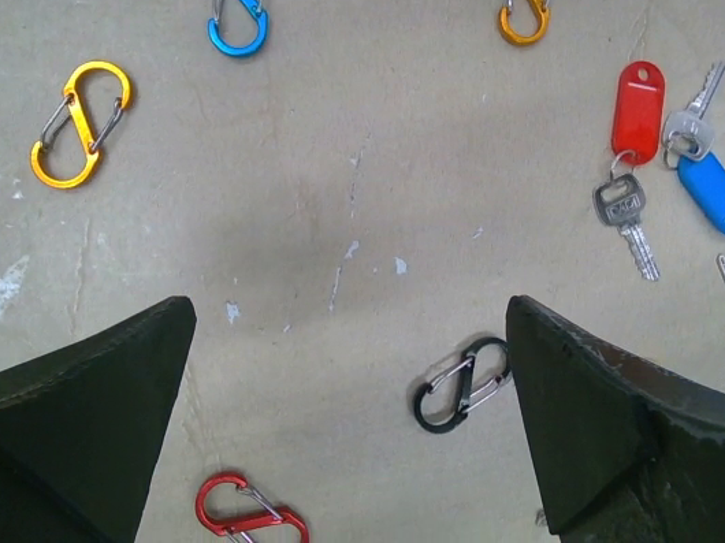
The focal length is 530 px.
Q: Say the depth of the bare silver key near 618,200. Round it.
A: Close to 24 centimeters.
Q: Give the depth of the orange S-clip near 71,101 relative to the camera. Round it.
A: It's roughly 20 centimeters from the lens.
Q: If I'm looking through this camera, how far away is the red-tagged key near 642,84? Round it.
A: I'd say 24 centimeters.
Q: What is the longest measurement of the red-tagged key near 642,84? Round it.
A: I'd put the red-tagged key near 642,84 at 5 centimeters.
